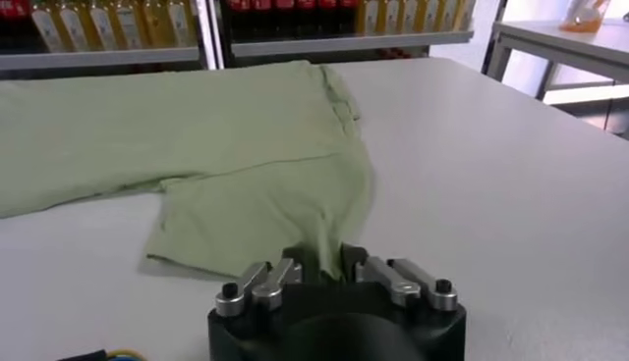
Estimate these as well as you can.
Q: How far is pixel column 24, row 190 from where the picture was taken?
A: 290 mm
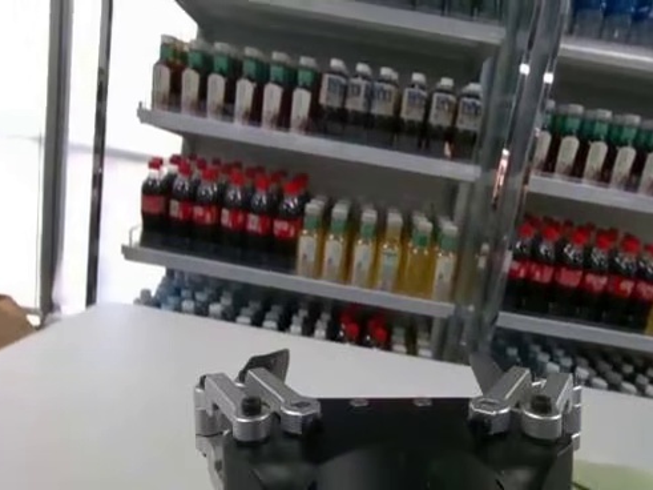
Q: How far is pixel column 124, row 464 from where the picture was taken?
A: 351 mm
